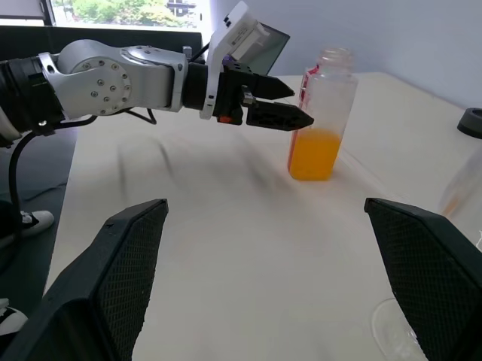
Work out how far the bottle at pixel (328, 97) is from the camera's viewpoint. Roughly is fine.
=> 12 inches
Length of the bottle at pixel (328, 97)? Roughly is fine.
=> 6 inches
